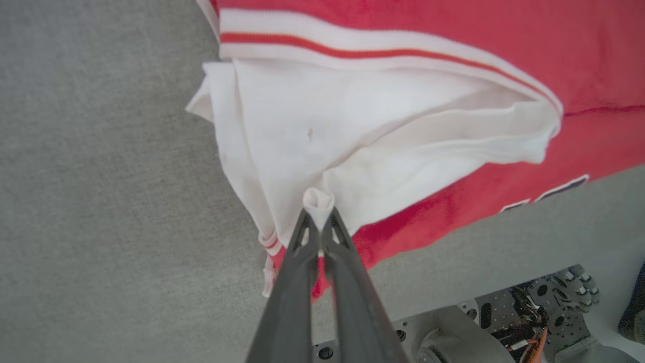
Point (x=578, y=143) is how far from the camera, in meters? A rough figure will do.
0.15 meters
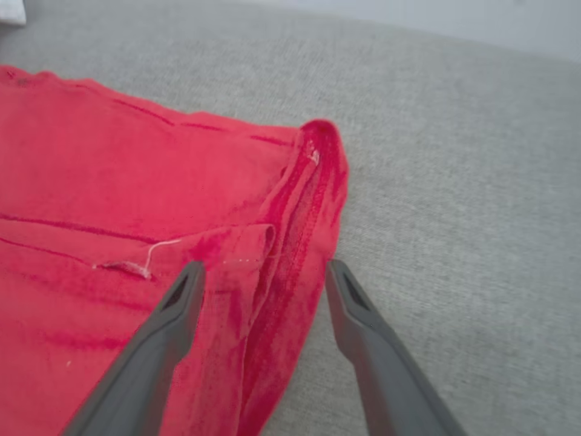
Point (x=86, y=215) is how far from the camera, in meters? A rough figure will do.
0.13 meters
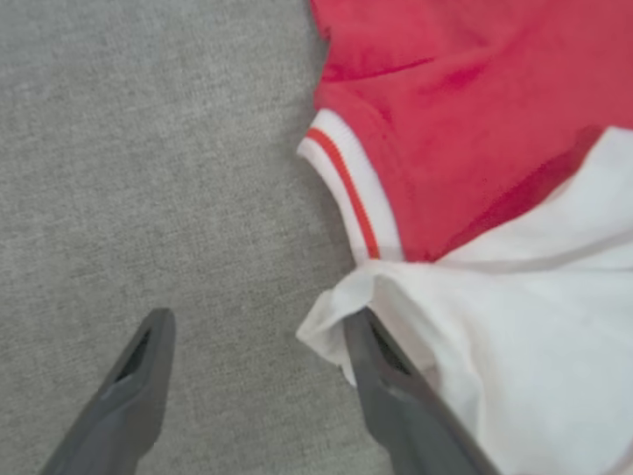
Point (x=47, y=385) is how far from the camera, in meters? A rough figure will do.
0.13 meters
